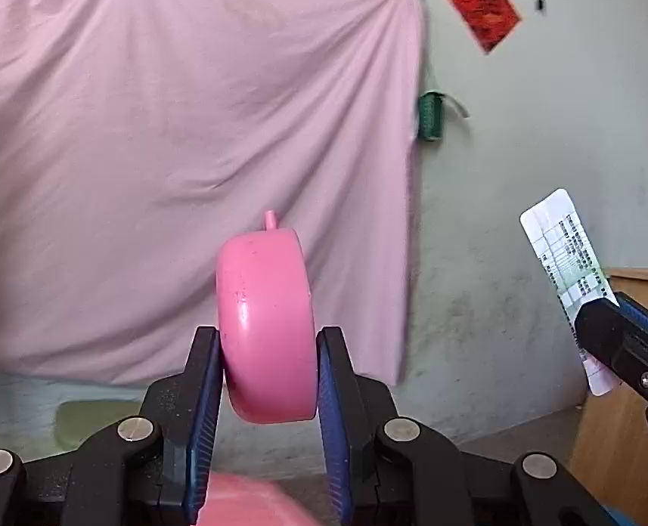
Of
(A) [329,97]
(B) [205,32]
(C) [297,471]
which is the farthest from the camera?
(C) [297,471]

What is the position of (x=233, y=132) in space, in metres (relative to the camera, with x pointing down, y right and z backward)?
(-0.315, -0.216, -1.075)

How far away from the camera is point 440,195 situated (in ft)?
4.589

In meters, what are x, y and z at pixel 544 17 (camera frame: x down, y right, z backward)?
(-0.995, 0.969, -1.605)

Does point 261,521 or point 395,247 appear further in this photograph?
point 395,247

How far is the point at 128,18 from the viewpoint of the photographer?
0.926 m

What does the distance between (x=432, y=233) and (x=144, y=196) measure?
84.7cm

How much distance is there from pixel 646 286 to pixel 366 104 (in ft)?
2.776

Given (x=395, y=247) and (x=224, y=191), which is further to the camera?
(x=395, y=247)

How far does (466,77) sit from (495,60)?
189mm

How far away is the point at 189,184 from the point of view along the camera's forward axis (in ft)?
3.394

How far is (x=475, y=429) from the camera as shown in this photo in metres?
1.592

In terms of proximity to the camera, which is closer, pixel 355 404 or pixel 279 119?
pixel 355 404

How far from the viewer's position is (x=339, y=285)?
1.231m

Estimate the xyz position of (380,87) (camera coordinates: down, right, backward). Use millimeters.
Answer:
(-478, 165, -1208)

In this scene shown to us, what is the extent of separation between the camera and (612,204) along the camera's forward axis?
74.11 inches

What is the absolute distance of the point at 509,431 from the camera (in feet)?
5.438

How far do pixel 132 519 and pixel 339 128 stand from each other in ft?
3.881

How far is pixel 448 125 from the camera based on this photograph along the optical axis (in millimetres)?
1393

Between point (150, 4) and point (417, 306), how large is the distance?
112.8 cm

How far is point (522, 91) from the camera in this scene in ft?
5.073

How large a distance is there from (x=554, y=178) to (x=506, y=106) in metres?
0.370

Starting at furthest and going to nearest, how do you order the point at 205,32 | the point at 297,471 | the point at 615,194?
the point at 615,194 > the point at 297,471 > the point at 205,32
